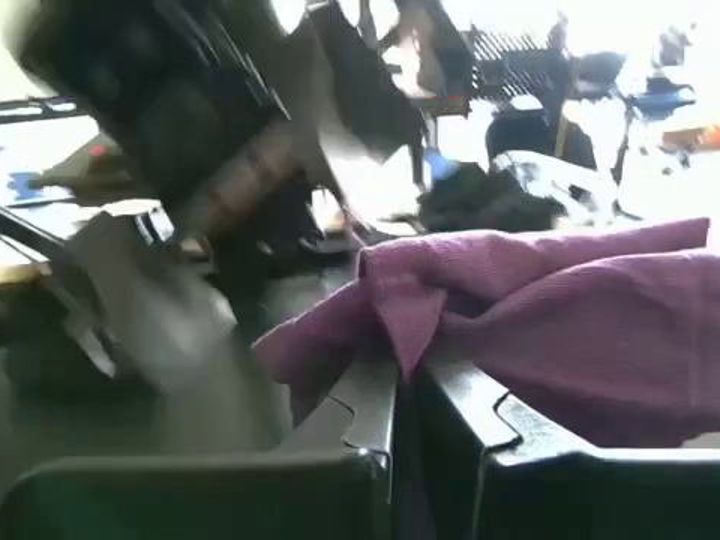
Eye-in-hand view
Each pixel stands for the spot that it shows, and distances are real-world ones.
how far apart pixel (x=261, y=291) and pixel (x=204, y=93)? 38.9 centimetres
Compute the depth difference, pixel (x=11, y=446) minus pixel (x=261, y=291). -20.0 centimetres
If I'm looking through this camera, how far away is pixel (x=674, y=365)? 10.3 centimetres
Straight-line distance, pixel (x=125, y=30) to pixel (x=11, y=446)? 33.0 centimetres
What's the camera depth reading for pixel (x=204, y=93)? 17.6 centimetres
